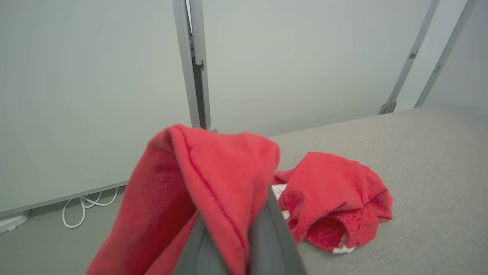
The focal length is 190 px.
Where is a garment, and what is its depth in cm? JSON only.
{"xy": [336, 199], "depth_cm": 21.0}
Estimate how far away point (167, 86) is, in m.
0.589
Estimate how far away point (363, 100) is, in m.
0.993
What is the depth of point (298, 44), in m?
0.670
